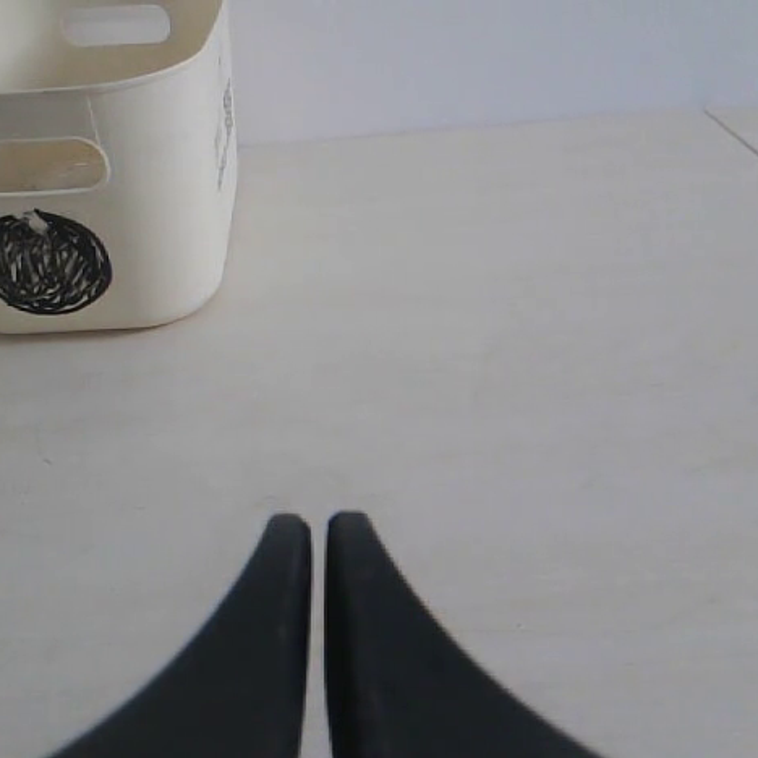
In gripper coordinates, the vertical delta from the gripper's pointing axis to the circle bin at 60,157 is 0.5 inches up.
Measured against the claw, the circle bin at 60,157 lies left.
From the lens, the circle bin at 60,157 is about 19.4 inches away.
